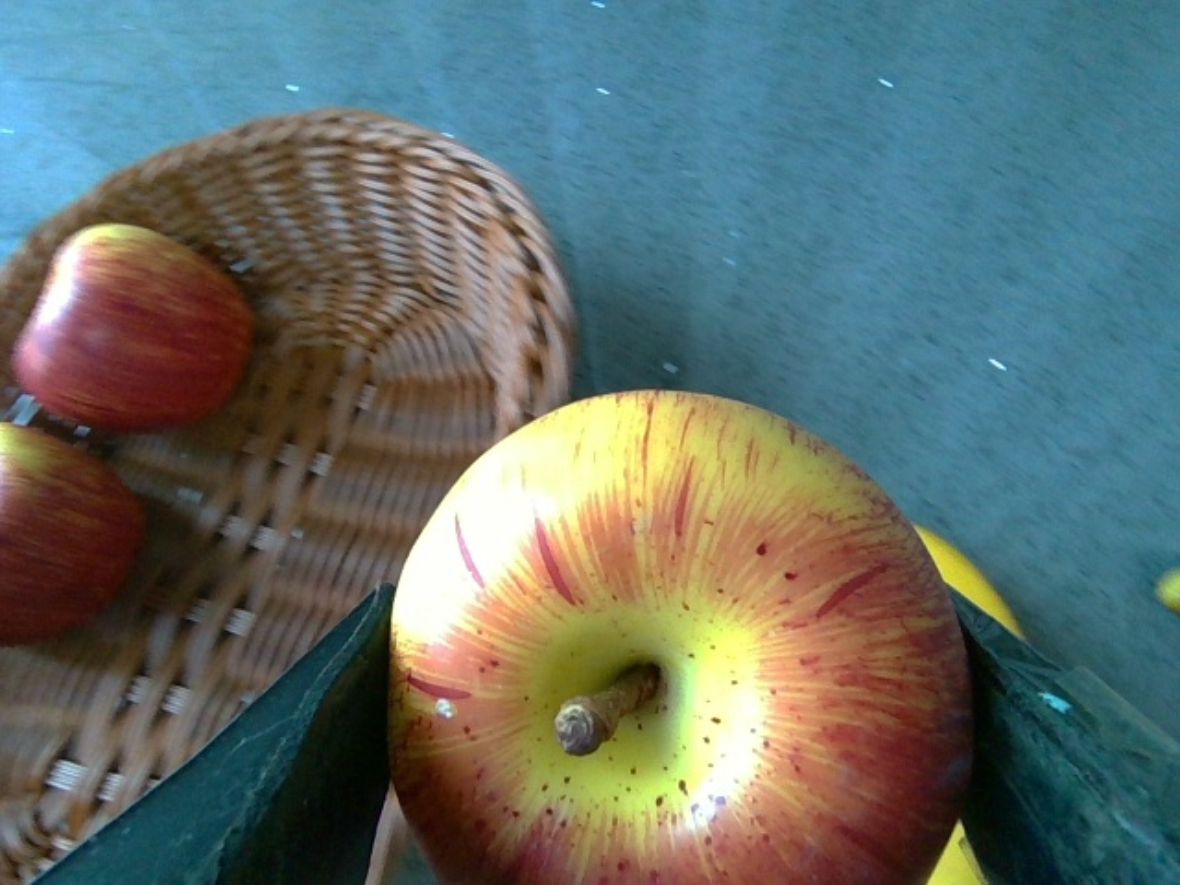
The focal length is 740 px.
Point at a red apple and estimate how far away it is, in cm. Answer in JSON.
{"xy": [670, 557], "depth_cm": 7.3}
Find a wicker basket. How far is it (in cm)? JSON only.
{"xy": [391, 259], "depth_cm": 31.3}
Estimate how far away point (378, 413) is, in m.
0.28
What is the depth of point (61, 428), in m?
0.29
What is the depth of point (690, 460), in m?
0.07
